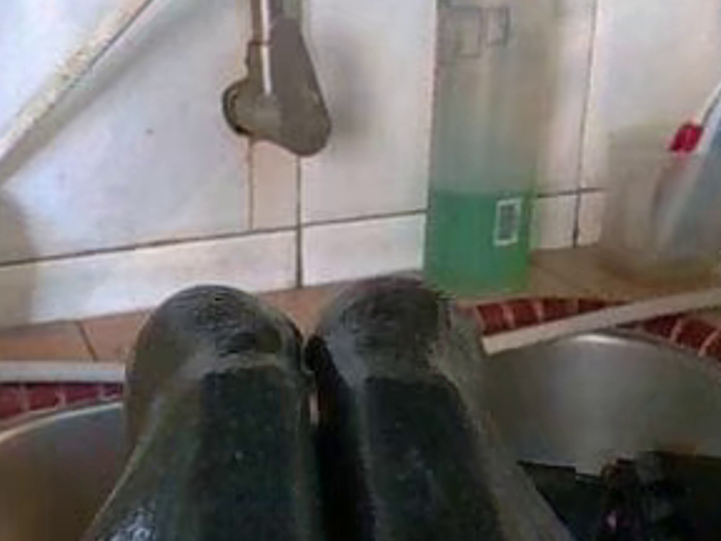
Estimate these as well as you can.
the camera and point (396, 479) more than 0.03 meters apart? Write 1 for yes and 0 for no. 1
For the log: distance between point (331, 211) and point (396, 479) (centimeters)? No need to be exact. 54 centimeters
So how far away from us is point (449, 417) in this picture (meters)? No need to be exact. 0.07 meters
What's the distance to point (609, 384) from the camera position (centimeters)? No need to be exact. 57 centimeters
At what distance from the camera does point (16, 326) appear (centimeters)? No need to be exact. 52 centimeters
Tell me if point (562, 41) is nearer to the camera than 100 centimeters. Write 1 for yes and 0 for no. 1
